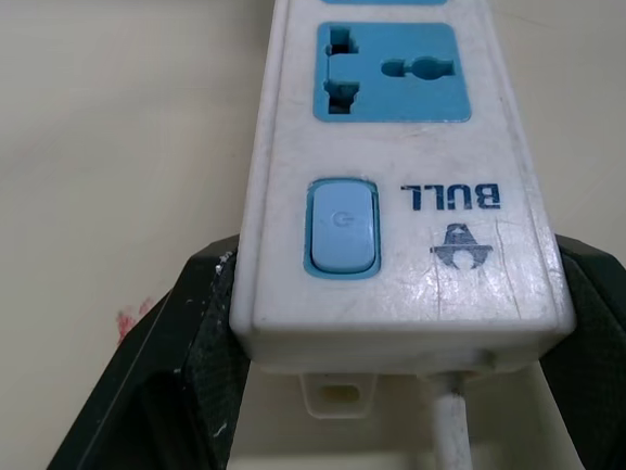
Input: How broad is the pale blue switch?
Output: 1.1 centimeters
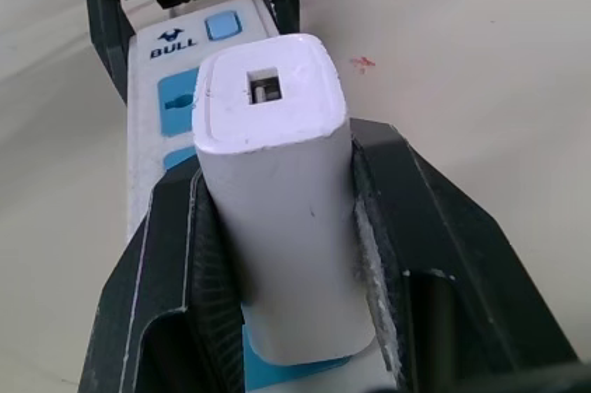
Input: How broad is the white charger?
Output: 1.9 centimeters
